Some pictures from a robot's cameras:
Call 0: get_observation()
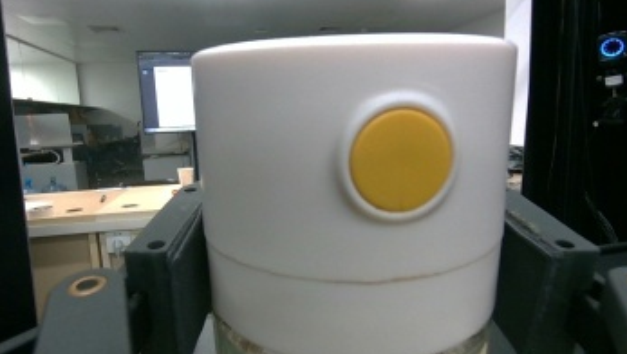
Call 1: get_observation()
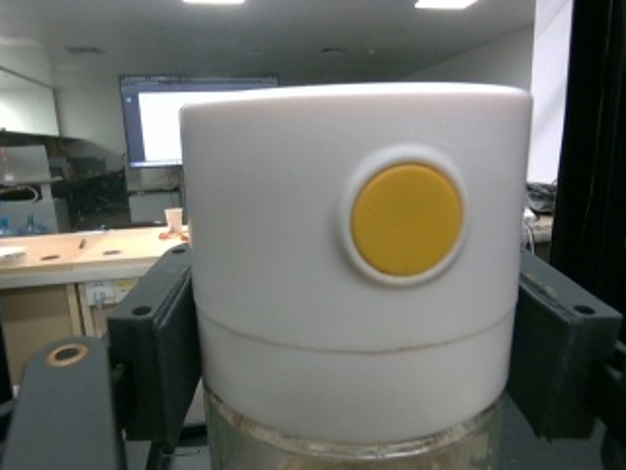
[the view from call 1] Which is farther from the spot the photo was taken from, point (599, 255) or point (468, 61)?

Point (468, 61).

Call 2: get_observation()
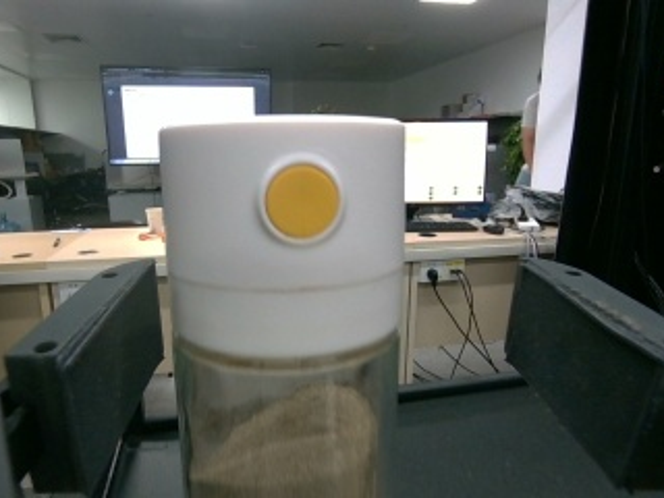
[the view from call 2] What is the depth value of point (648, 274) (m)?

Close to 1.161 m.

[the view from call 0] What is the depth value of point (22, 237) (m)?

Depth: 1.202 m.

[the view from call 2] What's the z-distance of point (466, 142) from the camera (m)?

The camera is 1.678 m from point (466, 142).

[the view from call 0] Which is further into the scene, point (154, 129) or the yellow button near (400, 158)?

Point (154, 129), by depth.

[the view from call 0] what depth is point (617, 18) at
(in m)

Roughly 1.064 m.

